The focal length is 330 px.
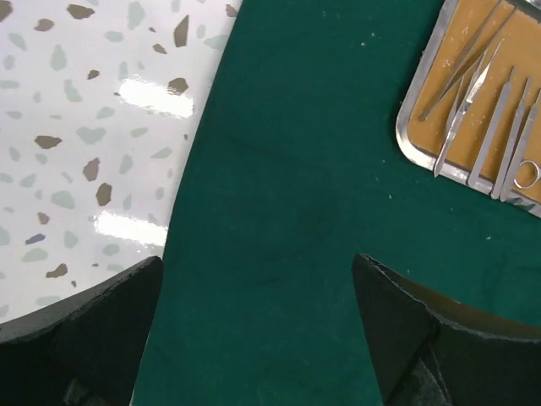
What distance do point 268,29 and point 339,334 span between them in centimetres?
30.1

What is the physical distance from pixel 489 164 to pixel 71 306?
1.230 feet

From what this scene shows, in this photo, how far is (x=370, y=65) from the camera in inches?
11.87

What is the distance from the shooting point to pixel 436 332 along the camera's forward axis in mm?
75

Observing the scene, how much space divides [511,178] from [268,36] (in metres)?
0.284

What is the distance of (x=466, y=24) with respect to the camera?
1.009ft

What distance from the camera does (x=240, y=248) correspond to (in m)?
0.310

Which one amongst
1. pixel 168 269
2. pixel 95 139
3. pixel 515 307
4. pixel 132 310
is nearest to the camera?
pixel 132 310

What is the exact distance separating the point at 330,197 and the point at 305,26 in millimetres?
154

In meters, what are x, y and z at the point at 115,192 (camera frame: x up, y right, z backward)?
(0.012, -0.140, -0.286)

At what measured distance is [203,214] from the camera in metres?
0.300

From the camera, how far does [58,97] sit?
26.7 cm

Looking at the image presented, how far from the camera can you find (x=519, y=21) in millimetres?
316

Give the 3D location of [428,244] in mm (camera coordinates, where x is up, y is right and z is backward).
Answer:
(-41, 158, -341)

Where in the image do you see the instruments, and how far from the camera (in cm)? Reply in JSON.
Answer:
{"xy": [493, 123], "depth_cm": 32.6}

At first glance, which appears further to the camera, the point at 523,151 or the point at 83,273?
the point at 523,151

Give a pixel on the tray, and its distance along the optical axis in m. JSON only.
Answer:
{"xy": [412, 145], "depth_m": 0.314}

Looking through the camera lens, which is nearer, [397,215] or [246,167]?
[246,167]

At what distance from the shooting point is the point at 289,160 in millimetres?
304
